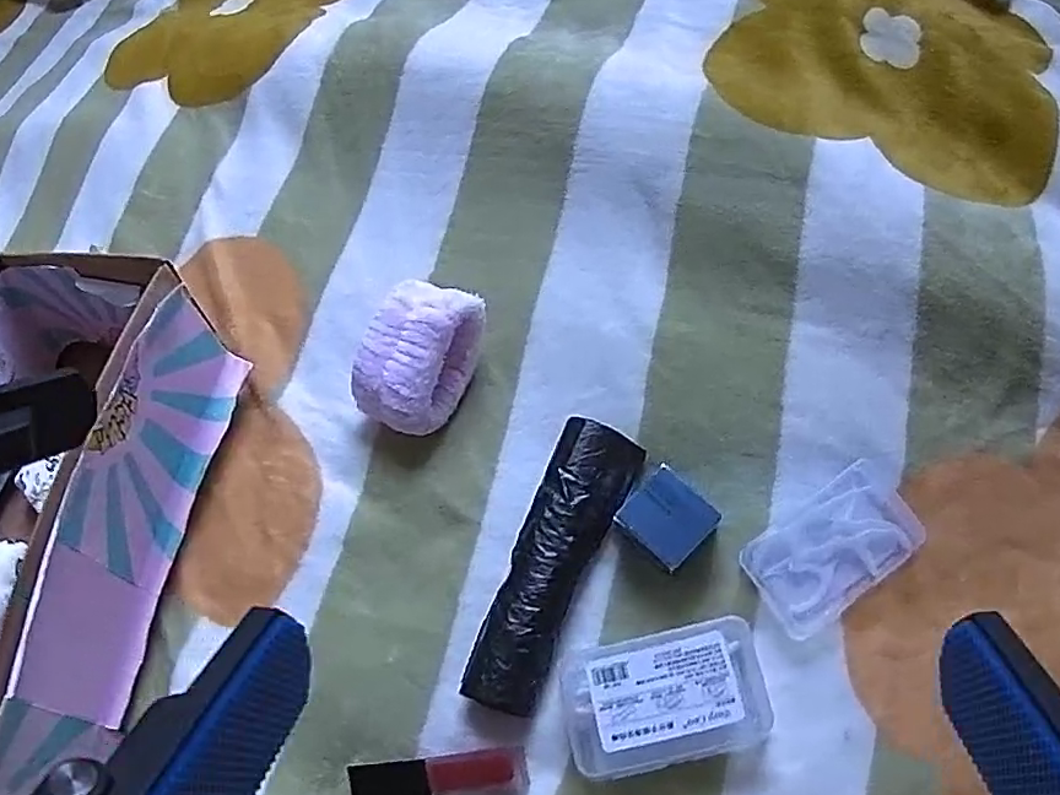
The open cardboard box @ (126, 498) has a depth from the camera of 12.7 inches.
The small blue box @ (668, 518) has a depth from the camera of 13.4 inches.
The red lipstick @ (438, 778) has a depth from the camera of 11.9 inches.
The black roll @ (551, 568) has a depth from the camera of 13.5 inches.
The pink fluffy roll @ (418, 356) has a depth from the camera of 14.6 inches.
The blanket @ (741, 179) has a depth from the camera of 16.2 inches.
